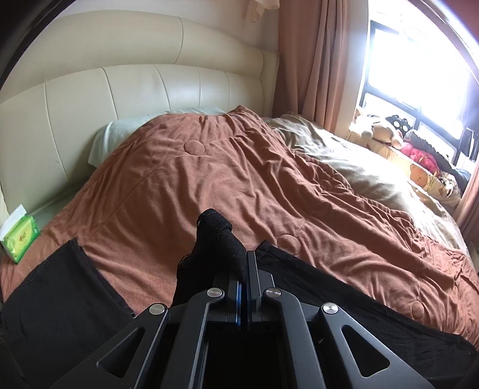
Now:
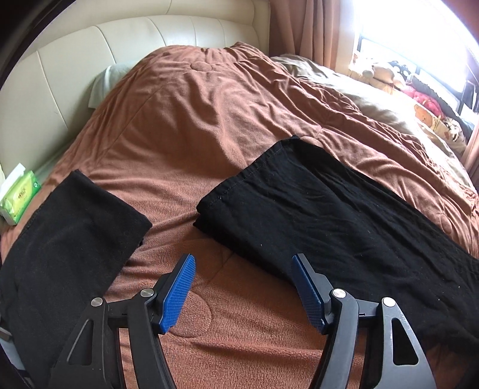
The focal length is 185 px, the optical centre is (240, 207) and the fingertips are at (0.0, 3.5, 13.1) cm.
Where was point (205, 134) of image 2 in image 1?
[188, 236]
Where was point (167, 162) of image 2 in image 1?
[154, 254]
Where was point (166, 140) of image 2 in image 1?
[153, 231]
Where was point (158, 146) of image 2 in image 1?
[146, 236]
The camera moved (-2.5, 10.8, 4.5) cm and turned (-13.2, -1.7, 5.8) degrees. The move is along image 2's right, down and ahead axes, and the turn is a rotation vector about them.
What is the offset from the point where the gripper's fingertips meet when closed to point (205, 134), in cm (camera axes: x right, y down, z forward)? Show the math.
Same point in image 1: (188, 236)
Lens distortion: too large to triangulate
Estimated depth ≈ 28.7 cm
Right of the camera ≈ -5.8 cm
Down from the camera ≈ -12.2 cm
From the fingertips = (right, down, depth) - fingertips = (-5.8, -12.2, 28.7) - (0.0, 3.5, 13.1) = (-5.8, -15.7, 15.6) cm
Would the fingertips close on that exact spot? no
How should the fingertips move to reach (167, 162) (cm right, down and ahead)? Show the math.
Same point in image 1: (154, 254)
Lens distortion: too large to triangulate
Estimated depth ≈ 29.0 cm
Right of the camera ≈ -12.4 cm
Down from the camera ≈ -7.7 cm
From the fingertips = (right, down, depth) - fingertips = (-12.4, -7.7, 29.0) - (0.0, 3.5, 13.1) = (-12.4, -11.2, 15.9) cm
Would the fingertips close on that exact spot? no
